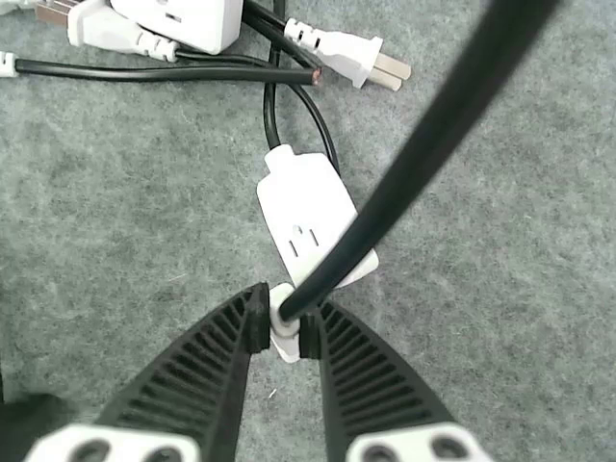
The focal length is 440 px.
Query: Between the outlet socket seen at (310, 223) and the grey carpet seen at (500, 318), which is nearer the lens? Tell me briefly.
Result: It's the outlet socket.
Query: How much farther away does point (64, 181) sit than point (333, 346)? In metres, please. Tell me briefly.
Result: 0.068 meters farther.
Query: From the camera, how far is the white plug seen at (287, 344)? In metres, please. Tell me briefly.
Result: The depth is 0.131 meters.
